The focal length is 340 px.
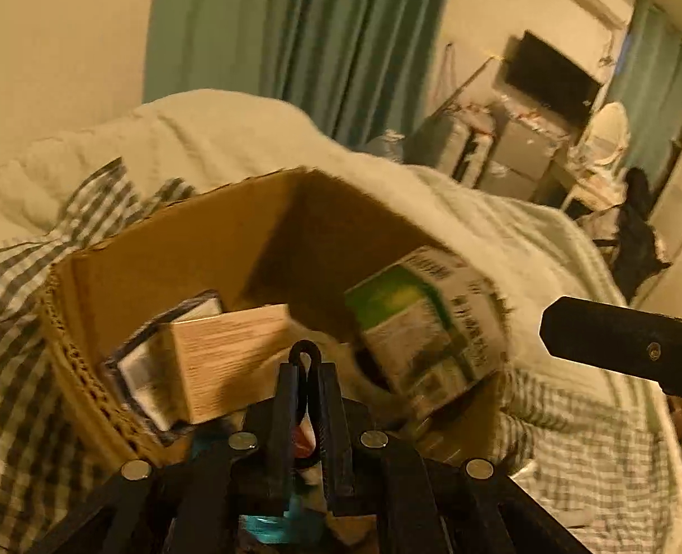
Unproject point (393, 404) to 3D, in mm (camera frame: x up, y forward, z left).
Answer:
(-83, 214, -36)

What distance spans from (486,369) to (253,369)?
162mm

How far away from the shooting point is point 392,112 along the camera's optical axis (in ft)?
6.803

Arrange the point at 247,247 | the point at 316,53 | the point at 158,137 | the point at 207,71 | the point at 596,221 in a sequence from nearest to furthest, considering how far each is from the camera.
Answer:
the point at 247,247
the point at 158,137
the point at 207,71
the point at 596,221
the point at 316,53

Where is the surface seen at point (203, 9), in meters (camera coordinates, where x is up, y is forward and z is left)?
(0.881, 0.803, 0.417)

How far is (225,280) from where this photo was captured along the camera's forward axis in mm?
288

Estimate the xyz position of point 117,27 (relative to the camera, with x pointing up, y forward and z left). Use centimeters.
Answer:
(51.1, 43.9, 42.6)

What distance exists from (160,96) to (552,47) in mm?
2336

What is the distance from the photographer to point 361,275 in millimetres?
330

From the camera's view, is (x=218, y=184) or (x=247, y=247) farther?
(x=218, y=184)

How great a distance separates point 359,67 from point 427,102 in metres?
0.506

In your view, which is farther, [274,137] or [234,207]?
[274,137]

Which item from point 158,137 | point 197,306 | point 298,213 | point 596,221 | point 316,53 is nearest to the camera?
point 197,306

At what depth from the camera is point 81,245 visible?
0.267 metres

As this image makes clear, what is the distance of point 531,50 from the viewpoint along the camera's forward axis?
1.655 metres

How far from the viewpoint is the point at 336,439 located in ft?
0.263

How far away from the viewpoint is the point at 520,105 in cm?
192.0

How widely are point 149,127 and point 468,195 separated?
0.657 meters

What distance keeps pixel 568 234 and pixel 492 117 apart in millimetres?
1545

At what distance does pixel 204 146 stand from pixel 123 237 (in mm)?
410

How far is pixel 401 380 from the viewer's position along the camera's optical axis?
195 mm

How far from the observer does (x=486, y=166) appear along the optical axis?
1892mm

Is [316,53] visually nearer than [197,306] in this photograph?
No
